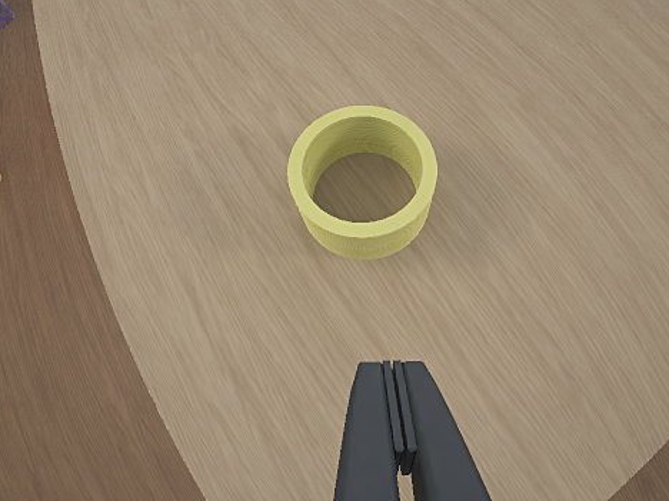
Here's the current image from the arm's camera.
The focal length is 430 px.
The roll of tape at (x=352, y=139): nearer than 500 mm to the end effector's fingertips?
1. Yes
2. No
1.
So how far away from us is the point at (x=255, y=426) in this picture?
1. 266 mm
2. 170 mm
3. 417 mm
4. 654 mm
1.
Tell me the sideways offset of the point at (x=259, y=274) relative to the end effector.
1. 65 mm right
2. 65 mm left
2.
